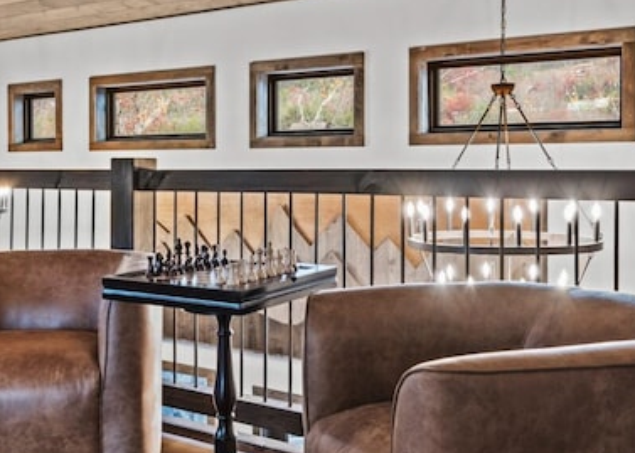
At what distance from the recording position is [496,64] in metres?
4.95

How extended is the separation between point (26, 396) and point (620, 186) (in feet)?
6.10

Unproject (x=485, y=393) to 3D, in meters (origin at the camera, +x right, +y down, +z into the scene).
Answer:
(0.27, 0.27, 1.27)

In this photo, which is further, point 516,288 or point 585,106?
point 585,106

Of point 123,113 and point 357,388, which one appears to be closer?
point 357,388

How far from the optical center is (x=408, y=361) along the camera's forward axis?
77.7 inches

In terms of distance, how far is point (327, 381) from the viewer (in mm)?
1910

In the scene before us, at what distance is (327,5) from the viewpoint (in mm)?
5318

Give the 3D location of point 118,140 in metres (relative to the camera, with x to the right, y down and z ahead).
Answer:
(-1.71, -0.74, 6.60)

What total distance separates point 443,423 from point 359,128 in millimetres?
4119

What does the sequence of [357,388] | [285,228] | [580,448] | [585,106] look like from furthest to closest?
[285,228]
[585,106]
[357,388]
[580,448]

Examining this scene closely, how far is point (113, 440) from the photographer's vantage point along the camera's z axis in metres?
2.40

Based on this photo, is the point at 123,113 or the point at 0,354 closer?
the point at 0,354

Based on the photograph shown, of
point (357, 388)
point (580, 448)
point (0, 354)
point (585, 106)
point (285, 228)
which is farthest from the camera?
point (285, 228)

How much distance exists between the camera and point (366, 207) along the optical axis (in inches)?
213

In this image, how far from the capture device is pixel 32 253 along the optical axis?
283cm

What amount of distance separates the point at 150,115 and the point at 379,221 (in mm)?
2345

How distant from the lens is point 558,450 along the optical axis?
127 centimetres

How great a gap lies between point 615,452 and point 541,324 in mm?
666

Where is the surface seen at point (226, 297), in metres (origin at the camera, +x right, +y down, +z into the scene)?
(-0.23, 0.18, 2.00)

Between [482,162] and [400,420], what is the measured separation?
3.72 m

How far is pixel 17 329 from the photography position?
2.75 m

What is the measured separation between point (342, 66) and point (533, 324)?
364cm
